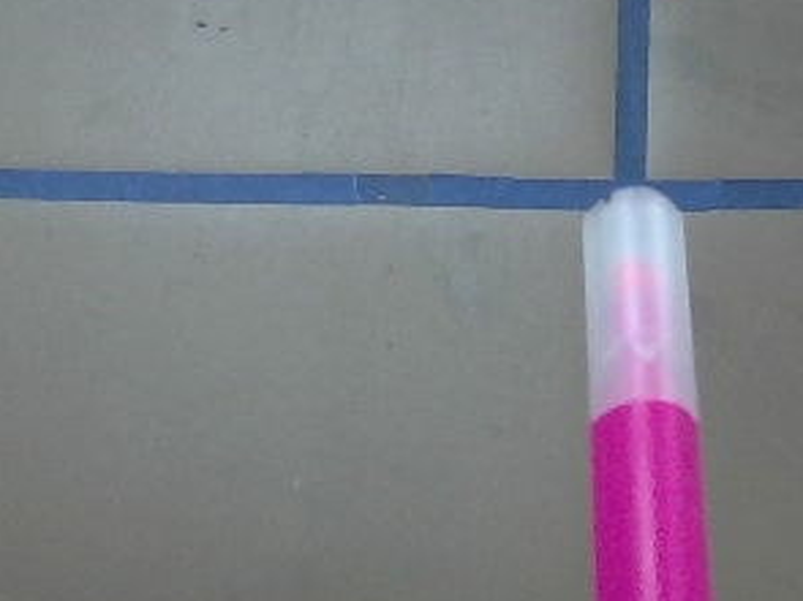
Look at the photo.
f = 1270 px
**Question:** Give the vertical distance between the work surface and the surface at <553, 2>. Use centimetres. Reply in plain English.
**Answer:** It's 0.0 centimeters up.

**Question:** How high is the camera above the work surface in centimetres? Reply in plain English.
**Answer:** The camera is at 36.2 centimeters.

